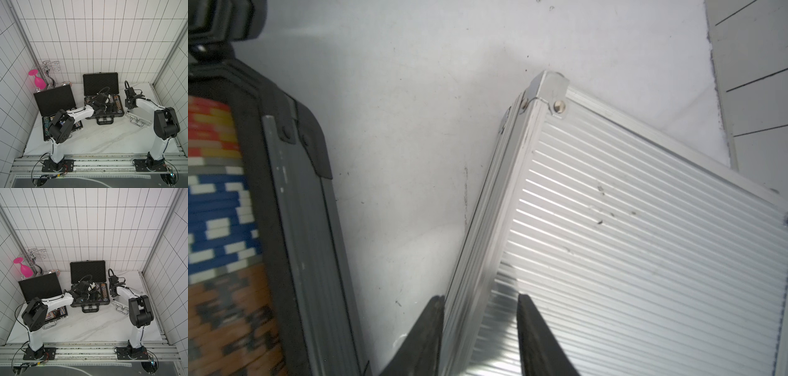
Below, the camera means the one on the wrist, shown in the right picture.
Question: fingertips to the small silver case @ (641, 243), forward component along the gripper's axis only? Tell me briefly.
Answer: That'd be 34mm.

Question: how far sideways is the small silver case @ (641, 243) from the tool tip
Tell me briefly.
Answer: Around 93mm right.

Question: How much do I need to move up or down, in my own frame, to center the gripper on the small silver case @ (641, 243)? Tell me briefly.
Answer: Estimate: 6mm up.

